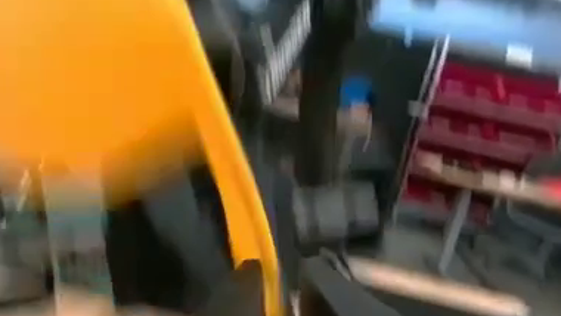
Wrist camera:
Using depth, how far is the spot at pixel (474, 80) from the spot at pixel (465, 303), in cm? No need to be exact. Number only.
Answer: 334
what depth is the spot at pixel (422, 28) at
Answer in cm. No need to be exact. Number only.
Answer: 414
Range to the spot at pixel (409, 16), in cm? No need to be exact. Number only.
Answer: 417
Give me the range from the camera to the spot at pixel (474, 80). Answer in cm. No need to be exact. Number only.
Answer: 372
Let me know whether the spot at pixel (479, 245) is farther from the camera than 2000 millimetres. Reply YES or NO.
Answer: YES
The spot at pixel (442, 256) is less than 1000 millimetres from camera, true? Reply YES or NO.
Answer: NO
